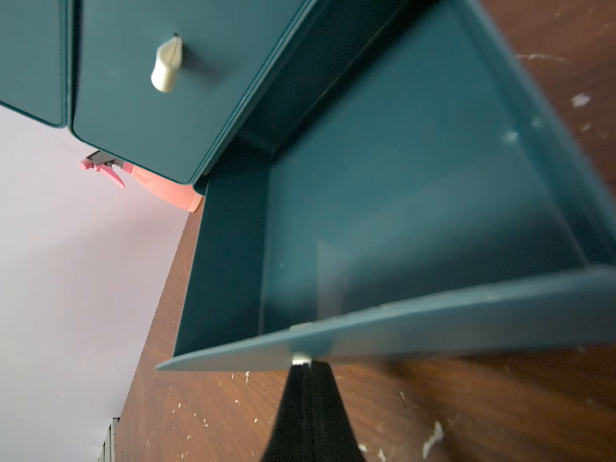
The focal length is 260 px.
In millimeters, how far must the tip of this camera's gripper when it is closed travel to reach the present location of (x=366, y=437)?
39

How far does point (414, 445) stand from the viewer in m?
0.094

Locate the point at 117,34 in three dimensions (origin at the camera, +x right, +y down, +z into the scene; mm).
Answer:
(-82, -78, 107)

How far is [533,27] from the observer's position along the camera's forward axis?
10.7cm

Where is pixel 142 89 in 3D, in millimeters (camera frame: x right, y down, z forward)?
(-84, -67, 127)

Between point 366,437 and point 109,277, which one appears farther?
point 109,277

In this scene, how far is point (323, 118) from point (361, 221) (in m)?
0.077

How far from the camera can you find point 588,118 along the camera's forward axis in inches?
3.32

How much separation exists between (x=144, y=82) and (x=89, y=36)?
0.024 meters

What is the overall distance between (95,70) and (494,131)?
0.171 metres

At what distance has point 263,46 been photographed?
0.372 feet

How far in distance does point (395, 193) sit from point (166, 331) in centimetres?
44.0

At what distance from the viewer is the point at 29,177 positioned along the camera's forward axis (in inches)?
18.67

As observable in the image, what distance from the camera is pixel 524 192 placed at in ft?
0.255

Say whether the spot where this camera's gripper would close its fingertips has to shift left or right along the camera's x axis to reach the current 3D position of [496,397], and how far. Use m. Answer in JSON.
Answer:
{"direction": "right", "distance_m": 0.057}

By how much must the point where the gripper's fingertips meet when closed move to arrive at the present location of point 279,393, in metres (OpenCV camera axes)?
(-0.017, 0.038, 0.058)

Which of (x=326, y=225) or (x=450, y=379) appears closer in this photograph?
(x=450, y=379)

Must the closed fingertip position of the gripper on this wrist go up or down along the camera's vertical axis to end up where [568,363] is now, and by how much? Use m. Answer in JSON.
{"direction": "up", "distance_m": 0.018}

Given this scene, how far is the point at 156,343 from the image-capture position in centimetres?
43.6

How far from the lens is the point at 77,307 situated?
1.683 feet

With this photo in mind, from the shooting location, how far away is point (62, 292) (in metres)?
0.500

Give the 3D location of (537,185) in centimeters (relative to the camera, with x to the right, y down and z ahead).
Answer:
(6.5, -1.2, 7.7)

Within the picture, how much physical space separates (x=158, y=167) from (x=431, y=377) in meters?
0.186

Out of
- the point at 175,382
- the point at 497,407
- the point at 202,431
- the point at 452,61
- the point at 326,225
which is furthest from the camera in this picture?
the point at 175,382

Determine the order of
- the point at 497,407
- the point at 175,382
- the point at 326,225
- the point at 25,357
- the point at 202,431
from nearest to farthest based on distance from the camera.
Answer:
1. the point at 497,407
2. the point at 326,225
3. the point at 202,431
4. the point at 175,382
5. the point at 25,357

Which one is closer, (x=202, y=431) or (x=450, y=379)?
(x=450, y=379)

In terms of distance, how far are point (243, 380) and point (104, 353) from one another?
1.800ft
